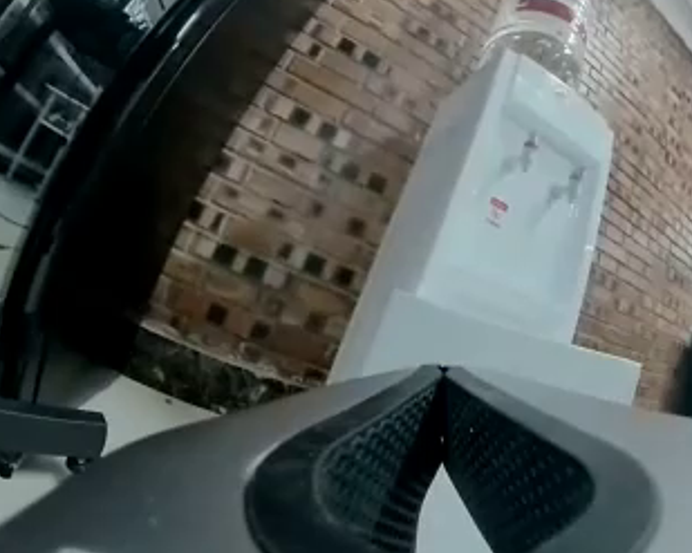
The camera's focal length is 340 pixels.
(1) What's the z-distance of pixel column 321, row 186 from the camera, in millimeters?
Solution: 769
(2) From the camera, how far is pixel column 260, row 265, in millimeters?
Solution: 757
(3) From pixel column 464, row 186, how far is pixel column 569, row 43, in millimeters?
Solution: 467
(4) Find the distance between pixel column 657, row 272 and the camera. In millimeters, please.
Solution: 1030
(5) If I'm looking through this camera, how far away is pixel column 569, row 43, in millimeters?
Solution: 484
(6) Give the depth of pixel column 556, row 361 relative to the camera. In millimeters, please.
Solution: 458
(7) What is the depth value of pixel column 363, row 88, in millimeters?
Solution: 765
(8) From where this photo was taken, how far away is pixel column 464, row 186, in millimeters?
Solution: 420
